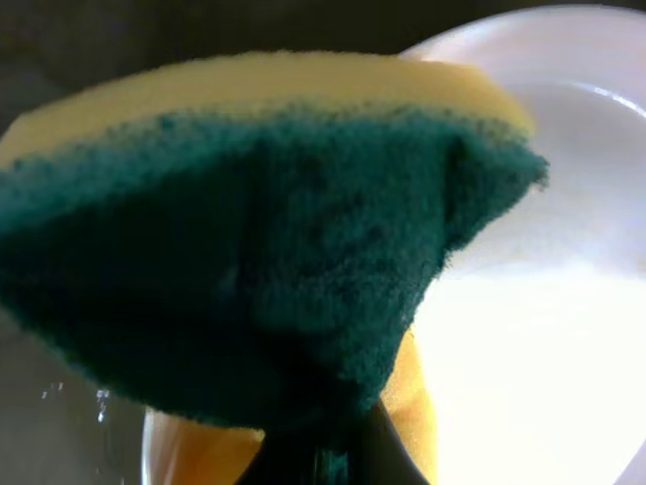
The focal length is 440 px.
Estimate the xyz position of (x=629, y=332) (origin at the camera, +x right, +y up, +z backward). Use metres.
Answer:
(0.101, -0.029, -0.139)

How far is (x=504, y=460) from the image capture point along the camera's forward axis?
0.462ft

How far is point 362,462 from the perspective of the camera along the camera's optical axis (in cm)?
6.1

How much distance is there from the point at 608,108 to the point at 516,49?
3.7cm

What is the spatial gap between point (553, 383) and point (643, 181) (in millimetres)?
69

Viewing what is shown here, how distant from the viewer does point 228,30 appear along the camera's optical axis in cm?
9.0

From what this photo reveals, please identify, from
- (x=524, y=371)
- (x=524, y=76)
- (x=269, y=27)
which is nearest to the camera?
(x=269, y=27)

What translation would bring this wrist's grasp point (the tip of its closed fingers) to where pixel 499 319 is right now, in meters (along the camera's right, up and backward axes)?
(0.051, 0.011, -0.033)

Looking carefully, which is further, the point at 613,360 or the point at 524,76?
the point at 613,360

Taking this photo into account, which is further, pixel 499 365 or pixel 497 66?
pixel 499 365

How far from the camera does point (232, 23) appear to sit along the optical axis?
3.52 inches

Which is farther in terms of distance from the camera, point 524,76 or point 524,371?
point 524,371

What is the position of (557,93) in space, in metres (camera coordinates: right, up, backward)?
(0.064, 0.040, -0.116)

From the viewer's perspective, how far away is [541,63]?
0.111 meters

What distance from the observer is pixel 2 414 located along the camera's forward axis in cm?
9.5

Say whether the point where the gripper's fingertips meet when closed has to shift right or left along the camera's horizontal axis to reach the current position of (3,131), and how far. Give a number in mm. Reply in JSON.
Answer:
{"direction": "left", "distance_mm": 63}

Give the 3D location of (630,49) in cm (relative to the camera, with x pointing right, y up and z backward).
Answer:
(8.1, 5.1, -11.2)

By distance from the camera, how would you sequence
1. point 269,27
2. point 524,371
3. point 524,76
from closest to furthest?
point 269,27, point 524,76, point 524,371

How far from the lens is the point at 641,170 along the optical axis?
0.418 feet

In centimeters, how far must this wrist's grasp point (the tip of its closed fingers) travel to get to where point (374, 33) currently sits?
8.2

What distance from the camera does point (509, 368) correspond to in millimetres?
133

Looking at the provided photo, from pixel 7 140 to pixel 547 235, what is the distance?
0.133 meters

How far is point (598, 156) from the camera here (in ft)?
0.407

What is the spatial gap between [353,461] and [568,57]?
0.364 feet

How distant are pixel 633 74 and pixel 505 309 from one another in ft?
0.241

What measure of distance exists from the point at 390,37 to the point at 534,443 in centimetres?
13.4
